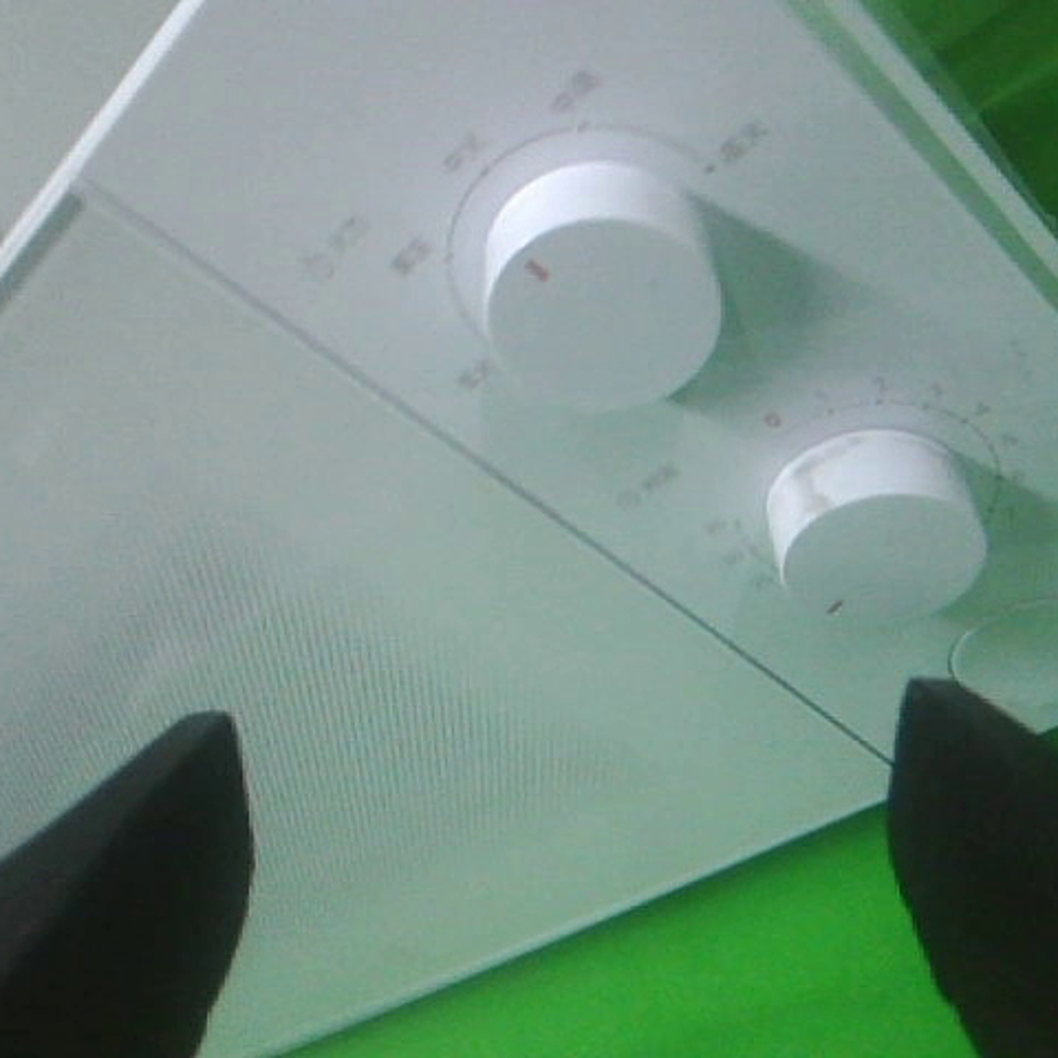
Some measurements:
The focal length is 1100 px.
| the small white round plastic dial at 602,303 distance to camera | 16.8 centimetres |
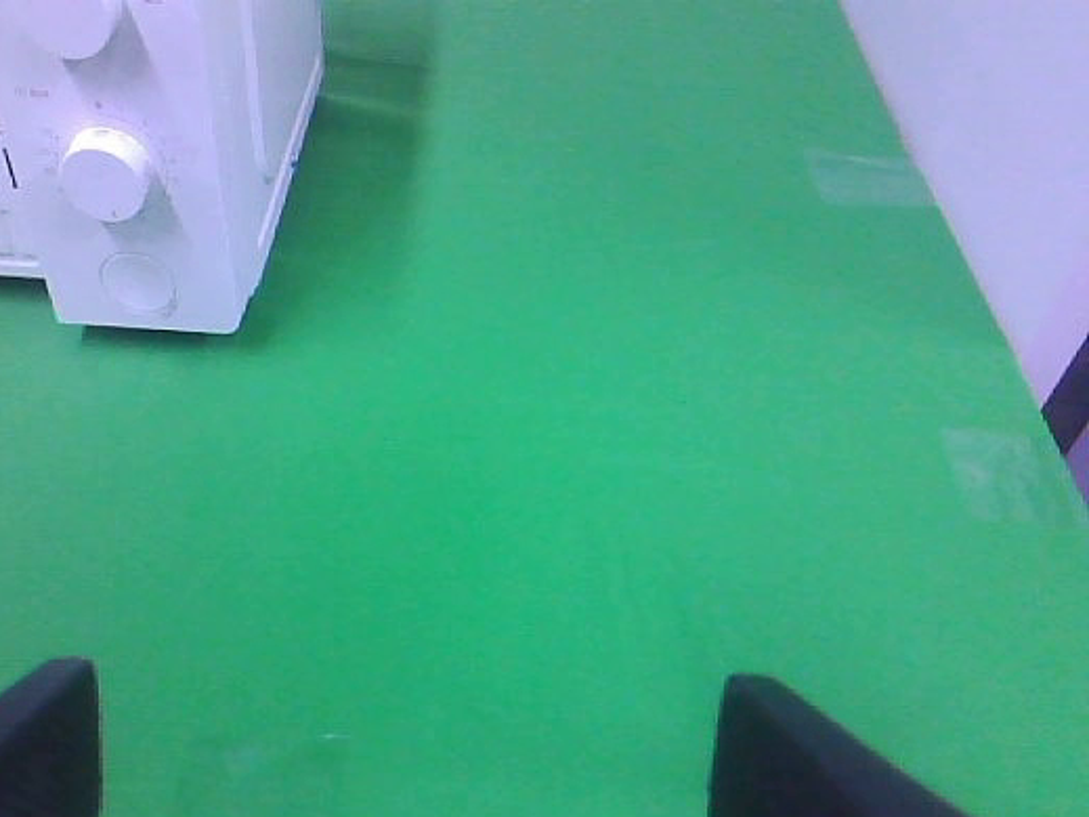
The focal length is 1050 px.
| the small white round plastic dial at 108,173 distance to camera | 43.8 centimetres |
